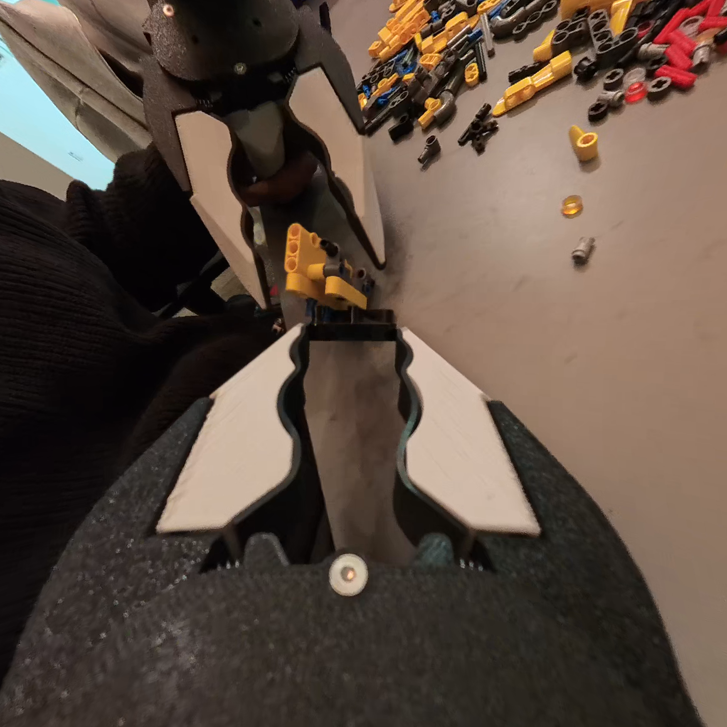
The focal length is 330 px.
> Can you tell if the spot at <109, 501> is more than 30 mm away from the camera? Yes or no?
Yes
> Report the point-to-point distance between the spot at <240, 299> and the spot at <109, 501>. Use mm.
380 mm
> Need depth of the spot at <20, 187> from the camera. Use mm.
291 mm
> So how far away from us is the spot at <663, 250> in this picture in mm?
128 mm
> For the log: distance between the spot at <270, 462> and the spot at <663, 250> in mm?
157 mm
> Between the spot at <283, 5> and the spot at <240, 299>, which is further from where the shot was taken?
The spot at <240, 299>
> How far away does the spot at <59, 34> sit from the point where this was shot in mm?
621 mm
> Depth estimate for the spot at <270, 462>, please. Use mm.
74 mm
